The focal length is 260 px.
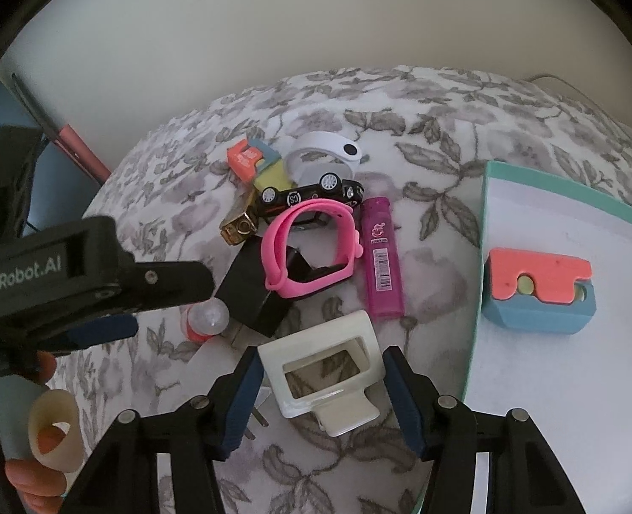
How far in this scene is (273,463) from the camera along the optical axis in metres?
0.11

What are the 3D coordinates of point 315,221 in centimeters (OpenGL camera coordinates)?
(-0.1, 2.3, -16.9)

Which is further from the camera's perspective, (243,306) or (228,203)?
(228,203)

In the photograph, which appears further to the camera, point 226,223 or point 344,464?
point 226,223

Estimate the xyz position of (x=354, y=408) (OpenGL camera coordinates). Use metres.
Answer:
(0.016, -0.064, -0.097)

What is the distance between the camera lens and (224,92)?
0.49m

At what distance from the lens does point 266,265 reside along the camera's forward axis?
0.412ft

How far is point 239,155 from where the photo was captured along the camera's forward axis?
23.8 cm

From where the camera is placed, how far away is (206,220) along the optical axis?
0.776 feet

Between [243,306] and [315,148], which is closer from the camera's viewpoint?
[243,306]

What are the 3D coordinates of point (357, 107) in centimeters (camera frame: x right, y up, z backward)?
(4.4, 16.3, -24.8)

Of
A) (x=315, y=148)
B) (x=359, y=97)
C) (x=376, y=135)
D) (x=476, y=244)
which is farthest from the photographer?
(x=359, y=97)

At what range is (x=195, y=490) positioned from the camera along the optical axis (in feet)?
0.12

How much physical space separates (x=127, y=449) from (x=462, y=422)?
0.10 meters

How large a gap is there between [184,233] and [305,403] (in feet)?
0.69

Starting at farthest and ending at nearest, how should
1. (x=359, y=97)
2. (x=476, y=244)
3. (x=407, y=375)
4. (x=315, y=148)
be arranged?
(x=359, y=97) → (x=315, y=148) → (x=476, y=244) → (x=407, y=375)

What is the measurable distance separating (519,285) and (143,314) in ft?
0.94

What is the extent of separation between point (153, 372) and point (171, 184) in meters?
0.26

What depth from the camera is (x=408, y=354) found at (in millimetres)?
122

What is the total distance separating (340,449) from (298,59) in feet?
1.75

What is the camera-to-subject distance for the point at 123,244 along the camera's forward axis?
11.45 inches

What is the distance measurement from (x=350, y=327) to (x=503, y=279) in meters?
0.08

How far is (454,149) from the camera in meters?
0.18
